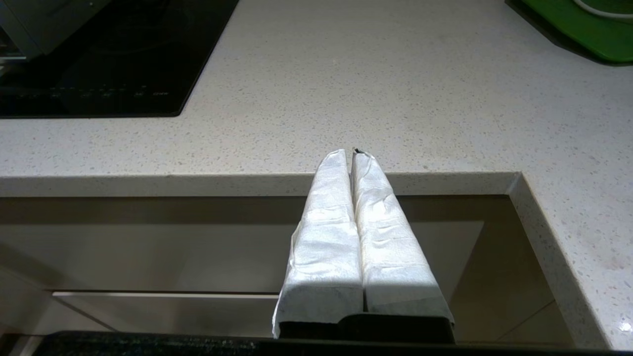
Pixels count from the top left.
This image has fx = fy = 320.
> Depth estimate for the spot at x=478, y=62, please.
I'd say 43.6cm.
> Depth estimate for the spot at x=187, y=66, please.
I'd say 45.7cm.
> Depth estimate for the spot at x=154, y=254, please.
I'd say 44.8cm.
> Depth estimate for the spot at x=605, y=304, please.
I'd say 23.1cm.
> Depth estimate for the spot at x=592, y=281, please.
I'd say 24.4cm.
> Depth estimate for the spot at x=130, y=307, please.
I'd say 57.8cm.
